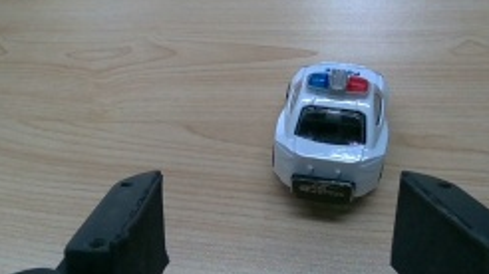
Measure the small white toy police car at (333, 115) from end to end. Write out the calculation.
Physical span ≈ 4.7 cm
Edge pixels: (323, 199), (340, 65)
Span in the image = √((340 - 323)² + (199 - 65)²) = 135 px
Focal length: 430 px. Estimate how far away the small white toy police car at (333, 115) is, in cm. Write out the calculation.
Distance from the camera = focal length × physical span / span in the image = 430 × 4.7 / 135 = 15.0 cm
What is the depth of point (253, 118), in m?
0.194
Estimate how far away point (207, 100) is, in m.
0.203
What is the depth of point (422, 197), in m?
0.089
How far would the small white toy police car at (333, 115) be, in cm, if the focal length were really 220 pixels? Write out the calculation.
Distance from the camera = focal length × physical span / span in the image = 220 × 4.7 / 135 = 7.7 cm
